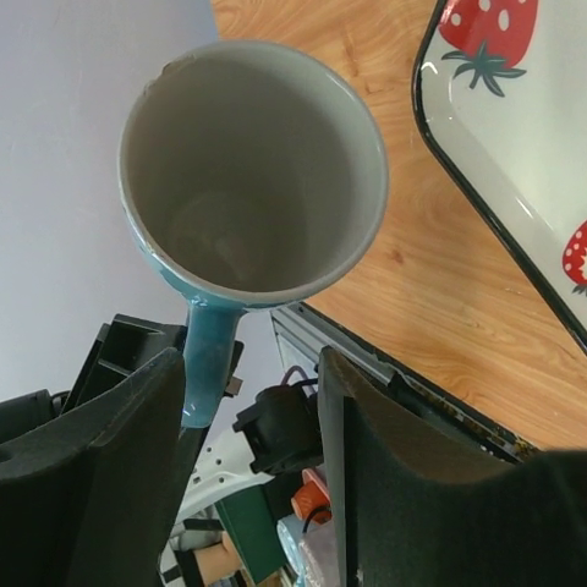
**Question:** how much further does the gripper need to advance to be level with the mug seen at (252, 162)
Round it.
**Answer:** Roughly 9 centimetres.

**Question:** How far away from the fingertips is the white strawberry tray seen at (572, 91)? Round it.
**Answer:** 22 centimetres in a straight line.

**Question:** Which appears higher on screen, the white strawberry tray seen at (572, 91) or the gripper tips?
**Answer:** In the image, the white strawberry tray seen at (572, 91) appears higher than the gripper tips.

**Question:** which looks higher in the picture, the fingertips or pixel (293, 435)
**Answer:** The fingertips are higher in the picture.

